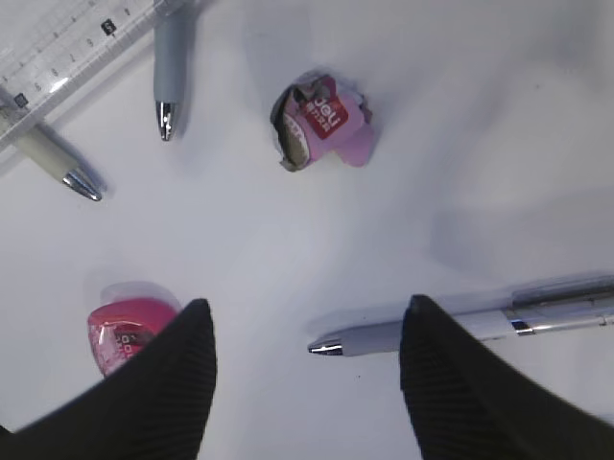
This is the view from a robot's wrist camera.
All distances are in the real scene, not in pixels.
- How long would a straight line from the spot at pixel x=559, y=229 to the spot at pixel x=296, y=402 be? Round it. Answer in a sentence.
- The direct distance between the spot at pixel x=559, y=229 and the spot at pixel x=296, y=402 works out to 14 cm.
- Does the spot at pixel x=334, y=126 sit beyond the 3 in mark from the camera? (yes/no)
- yes
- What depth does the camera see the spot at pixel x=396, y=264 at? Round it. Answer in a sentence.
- The distance from the camera to the spot at pixel x=396, y=264 is 20 cm.
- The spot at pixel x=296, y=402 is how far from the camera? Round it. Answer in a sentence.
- The camera sees the spot at pixel x=296, y=402 at a depth of 23 cm.
